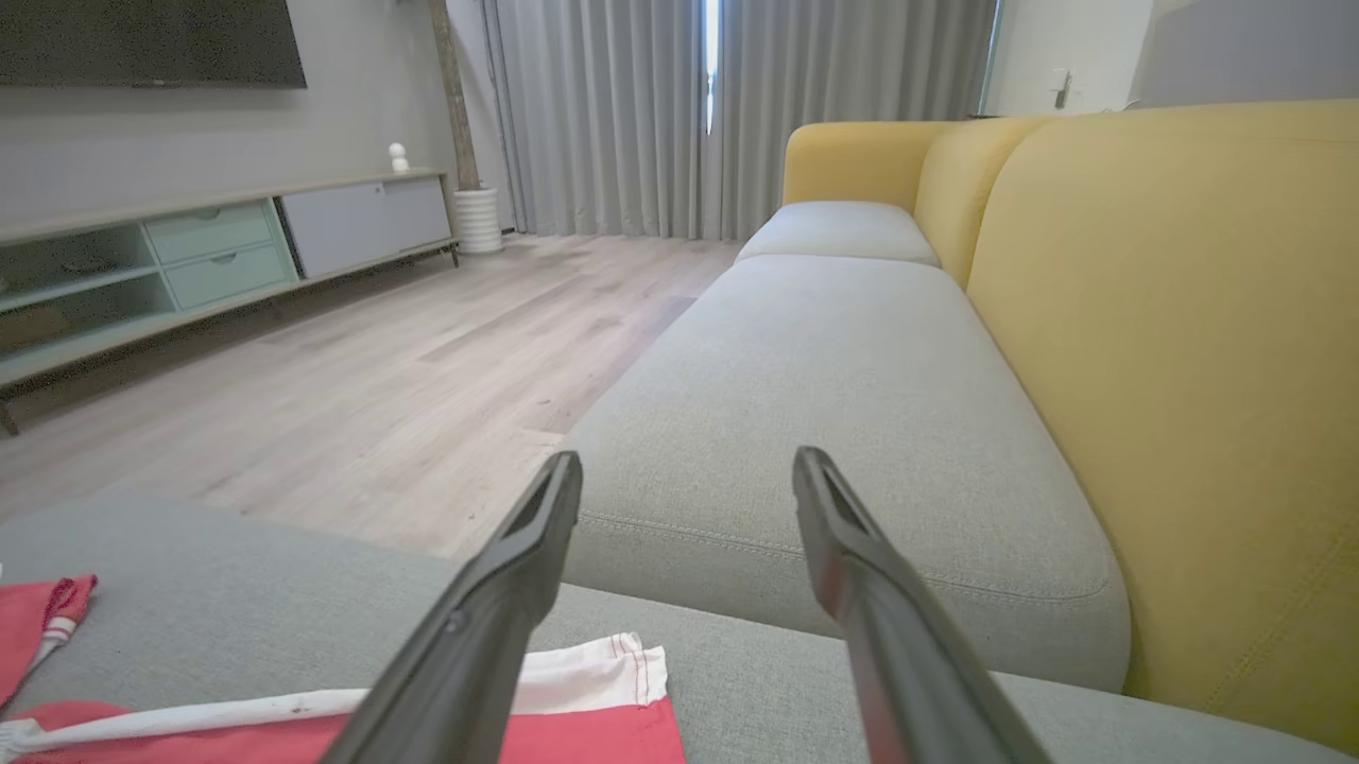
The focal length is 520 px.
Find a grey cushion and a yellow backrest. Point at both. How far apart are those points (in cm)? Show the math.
Grey cushion: at (832, 353), depth ≈ 71.1 cm
Yellow backrest: at (1163, 288), depth ≈ 46.6 cm
Difference across the image ≈ 23.9 cm
Depth difference = 71.1 - 46.6 = 24.5 cm
Straight-line distance = sqrt(difference across the image^2 + depth difference^2) = sqrt(23.9^2 + 24.5^2) = 34.2 cm
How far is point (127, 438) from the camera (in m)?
1.282
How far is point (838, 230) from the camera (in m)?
1.596
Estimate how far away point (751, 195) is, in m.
3.200
